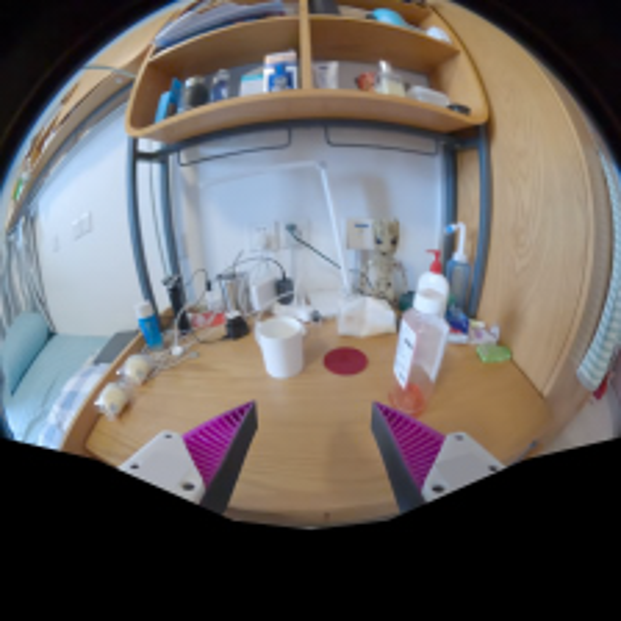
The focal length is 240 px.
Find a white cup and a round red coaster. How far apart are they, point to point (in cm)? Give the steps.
White cup: pixel (281, 347), depth ≈ 39.2 cm
Round red coaster: pixel (345, 359), depth ≈ 46.7 cm
Offset across the image ≈ 12.0 cm
Depth offset = 46.7 − 39.2 = 7.5 cm
Total distance = √(offset across the image² + depth offset²) = √(12.0² + 7.5²) = 14.2 cm
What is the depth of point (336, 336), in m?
0.538
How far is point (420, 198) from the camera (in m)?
0.612
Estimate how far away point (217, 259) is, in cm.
68.0
